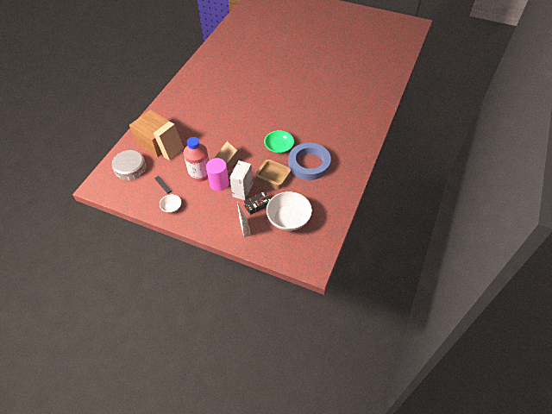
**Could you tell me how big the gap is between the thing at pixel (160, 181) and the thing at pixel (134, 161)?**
approximately 37 millimeters

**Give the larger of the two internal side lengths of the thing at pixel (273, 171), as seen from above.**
approximately 64 millimeters

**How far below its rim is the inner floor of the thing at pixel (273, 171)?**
approximately 12 millimeters

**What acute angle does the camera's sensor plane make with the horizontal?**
approximately 36°

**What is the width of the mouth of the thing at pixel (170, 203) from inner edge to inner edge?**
approximately 52 millimeters

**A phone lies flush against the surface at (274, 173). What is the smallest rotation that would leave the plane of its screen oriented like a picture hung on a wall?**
approximately 90°

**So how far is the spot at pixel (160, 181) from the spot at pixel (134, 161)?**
approximately 90 millimeters

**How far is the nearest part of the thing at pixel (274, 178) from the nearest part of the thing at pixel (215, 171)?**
approximately 73 millimeters

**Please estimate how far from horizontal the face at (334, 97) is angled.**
approximately 0°

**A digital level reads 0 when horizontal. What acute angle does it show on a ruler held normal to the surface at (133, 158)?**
approximately 90°

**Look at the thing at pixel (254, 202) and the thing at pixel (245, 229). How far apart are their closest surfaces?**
approximately 12 millimeters

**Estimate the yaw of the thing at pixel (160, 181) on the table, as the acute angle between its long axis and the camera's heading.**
approximately 38°

